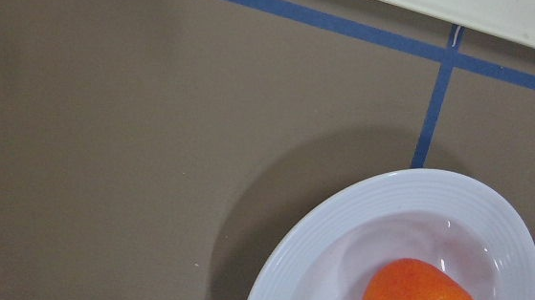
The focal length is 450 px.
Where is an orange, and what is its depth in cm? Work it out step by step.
Pixel: (411, 292)
Edge pixels: (365, 292), (466, 292)
Apparent span = 466 - 365 = 101 px
Real span ≈ 6.2 cm
Distance = focal length × real span / apparent span = 450 × 6.2 / 101 = 27.6 cm
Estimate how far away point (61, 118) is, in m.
0.26
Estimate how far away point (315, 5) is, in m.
0.28
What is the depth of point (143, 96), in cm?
26.6
